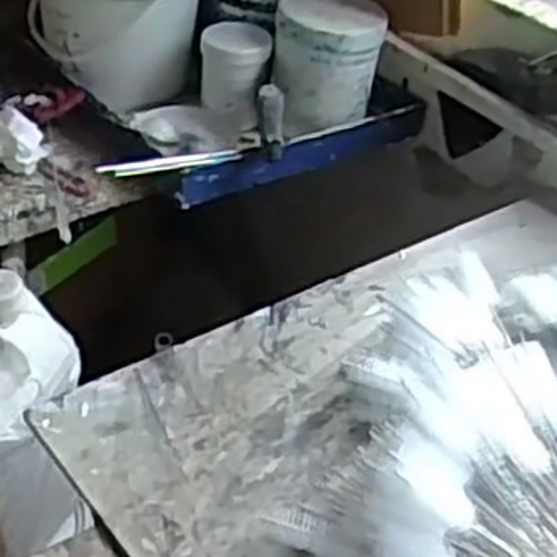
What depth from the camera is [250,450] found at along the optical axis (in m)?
0.718

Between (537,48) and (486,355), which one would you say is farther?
(537,48)

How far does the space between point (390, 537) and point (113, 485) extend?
208 millimetres

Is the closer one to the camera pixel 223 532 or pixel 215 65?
pixel 223 532

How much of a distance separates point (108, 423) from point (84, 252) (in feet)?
1.537

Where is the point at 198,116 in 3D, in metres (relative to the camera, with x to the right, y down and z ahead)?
(-0.085, -0.173, 1.076)

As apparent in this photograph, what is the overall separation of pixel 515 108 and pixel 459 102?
0.072 m

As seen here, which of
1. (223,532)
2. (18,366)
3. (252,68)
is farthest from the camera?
(252,68)

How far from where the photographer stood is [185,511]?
2.204 ft

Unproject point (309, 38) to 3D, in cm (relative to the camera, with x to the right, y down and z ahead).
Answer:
(3.0, -23.6, 99.7)

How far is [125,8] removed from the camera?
101.3cm

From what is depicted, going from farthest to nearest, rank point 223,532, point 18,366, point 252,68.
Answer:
point 252,68 > point 18,366 > point 223,532

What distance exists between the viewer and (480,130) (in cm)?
104.7

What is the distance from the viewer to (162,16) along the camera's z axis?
3.392 ft

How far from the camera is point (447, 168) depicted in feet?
3.682

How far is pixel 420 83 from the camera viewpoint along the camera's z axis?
1089mm

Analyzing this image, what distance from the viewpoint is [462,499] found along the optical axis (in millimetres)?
574

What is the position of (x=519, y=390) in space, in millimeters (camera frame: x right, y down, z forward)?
(153, 71, 661)

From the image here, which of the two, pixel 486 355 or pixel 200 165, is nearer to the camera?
pixel 486 355

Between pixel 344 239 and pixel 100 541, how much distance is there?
0.705 meters

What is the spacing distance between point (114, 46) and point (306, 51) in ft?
0.664

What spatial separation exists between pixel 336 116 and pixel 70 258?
34.0 cm

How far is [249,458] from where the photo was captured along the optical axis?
71.4 cm
